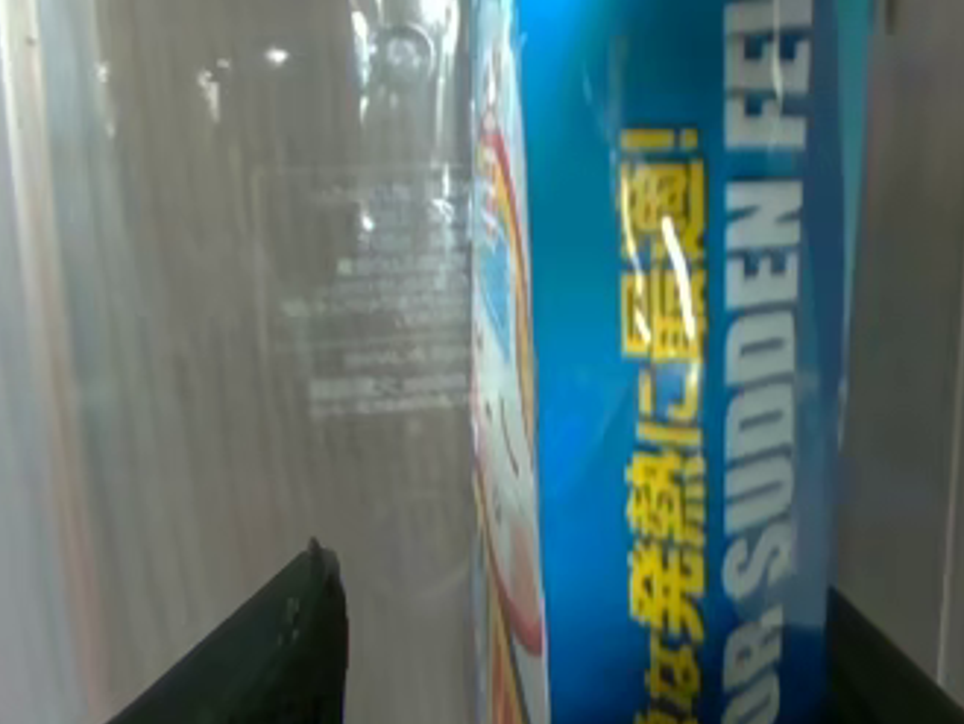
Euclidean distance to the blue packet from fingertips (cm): 4
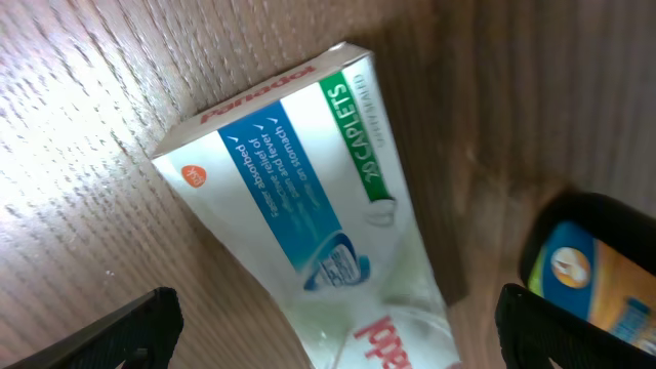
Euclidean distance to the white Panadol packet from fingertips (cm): 5
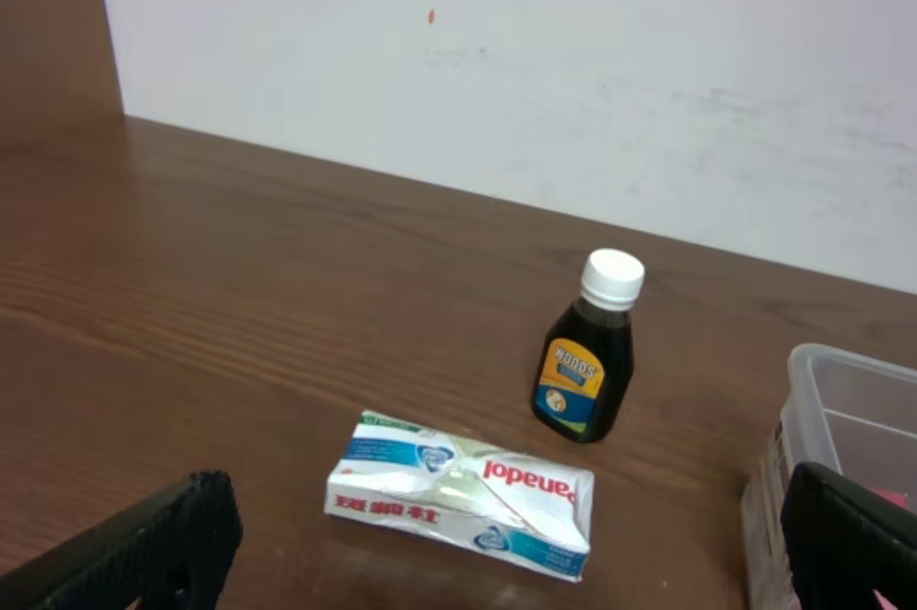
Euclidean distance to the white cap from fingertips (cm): 21
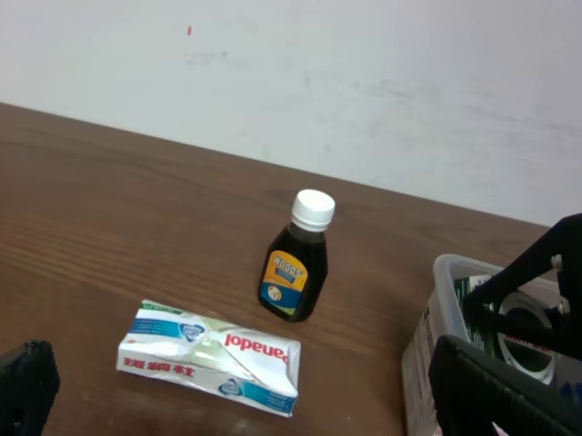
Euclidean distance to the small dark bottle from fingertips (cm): 22
